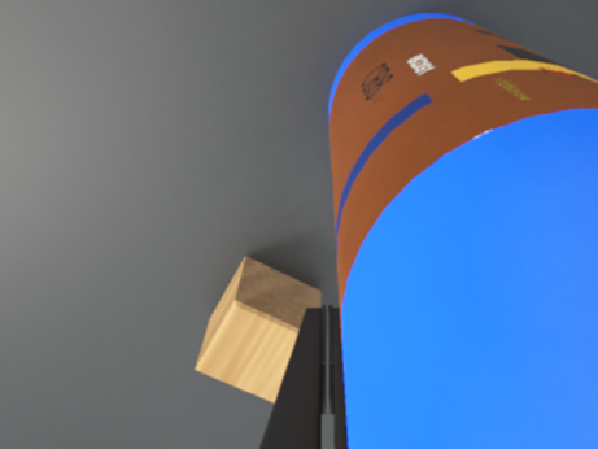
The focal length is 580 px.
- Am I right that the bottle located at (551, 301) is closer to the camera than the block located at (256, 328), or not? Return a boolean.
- True
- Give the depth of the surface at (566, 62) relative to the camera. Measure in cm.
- 19.6 centimeters.
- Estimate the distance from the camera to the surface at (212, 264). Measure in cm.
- 23.5 centimeters.
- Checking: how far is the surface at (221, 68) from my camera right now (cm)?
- 20.1 centimeters.
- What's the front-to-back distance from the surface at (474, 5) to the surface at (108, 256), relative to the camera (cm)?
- 4.6 centimeters.
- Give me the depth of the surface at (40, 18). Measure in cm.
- 19.5 centimeters.
